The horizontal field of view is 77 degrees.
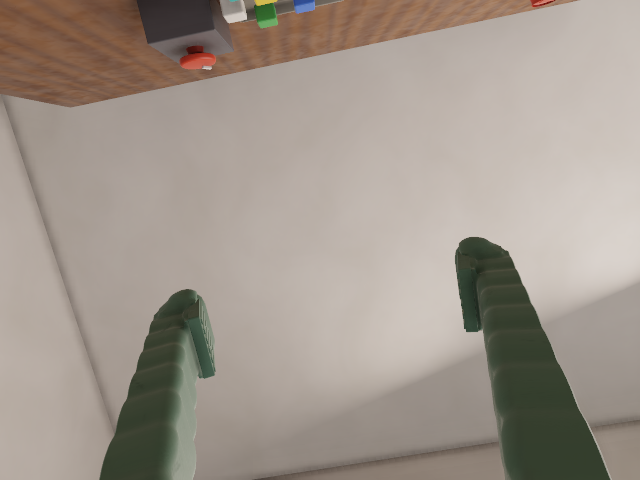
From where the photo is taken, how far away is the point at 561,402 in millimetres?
92

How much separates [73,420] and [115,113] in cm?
100.6

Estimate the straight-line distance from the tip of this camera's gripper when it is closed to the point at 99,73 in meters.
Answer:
0.87

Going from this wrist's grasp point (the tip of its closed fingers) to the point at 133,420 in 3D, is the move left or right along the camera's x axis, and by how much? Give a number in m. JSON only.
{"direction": "left", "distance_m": 0.062}

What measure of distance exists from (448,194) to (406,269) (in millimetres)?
283

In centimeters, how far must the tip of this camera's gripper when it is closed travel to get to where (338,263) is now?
112.3

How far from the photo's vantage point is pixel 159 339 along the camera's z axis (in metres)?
0.18

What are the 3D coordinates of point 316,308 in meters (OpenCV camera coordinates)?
(-0.012, 0.238, 1.386)

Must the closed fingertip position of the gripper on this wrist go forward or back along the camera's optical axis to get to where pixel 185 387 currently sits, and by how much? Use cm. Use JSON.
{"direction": "back", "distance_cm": 8.5}

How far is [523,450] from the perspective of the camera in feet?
0.26

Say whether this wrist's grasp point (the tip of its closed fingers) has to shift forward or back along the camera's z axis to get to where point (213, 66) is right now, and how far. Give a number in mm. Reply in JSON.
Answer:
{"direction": "forward", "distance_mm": 731}

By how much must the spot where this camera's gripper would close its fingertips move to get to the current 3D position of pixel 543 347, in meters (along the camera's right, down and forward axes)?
(0.057, -0.002, -0.117)

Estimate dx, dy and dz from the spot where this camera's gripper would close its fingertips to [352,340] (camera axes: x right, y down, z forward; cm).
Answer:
(10.8, 32.1, 117.6)

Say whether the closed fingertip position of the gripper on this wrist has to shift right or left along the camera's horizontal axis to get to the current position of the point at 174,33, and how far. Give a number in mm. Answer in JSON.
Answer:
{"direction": "left", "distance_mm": 213}

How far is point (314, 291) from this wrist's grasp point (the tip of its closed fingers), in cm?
115.1

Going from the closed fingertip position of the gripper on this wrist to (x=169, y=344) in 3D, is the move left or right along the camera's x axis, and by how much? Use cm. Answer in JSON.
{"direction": "left", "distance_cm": 7.1}

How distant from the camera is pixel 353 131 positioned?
1264mm

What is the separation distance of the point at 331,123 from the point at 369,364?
33.07 inches

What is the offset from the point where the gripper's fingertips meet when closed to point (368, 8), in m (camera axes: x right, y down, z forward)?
(0.087, -0.482, 0.544)

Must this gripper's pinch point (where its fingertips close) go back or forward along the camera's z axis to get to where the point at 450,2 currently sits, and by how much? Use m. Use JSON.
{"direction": "forward", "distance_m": 0.604}
